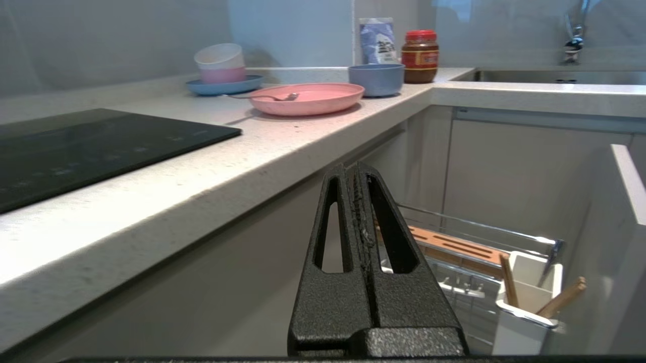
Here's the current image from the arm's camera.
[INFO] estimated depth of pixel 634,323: 0.374 m
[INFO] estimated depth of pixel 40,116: 0.667 m
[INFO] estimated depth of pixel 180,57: 0.882 m
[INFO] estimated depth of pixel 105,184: 0.302 m
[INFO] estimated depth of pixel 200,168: 0.331 m
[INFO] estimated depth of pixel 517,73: 0.996 m
